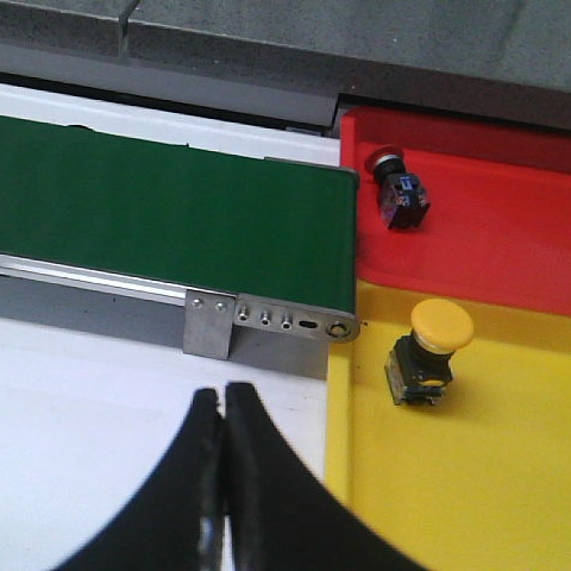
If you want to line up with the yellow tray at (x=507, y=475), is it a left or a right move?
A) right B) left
A) right
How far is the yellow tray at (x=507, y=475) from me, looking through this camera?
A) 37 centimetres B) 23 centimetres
A) 37 centimetres
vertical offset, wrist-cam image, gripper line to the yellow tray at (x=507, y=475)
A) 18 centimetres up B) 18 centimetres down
B) 18 centimetres down
